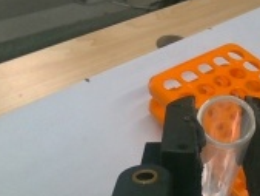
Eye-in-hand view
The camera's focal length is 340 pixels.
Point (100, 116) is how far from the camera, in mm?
348 millimeters
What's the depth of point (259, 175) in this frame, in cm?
8.4 centimeters
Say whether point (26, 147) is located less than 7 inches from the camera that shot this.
no
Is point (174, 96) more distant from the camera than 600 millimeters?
no
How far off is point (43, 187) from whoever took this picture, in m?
0.288 meters
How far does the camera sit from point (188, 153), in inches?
3.0 inches
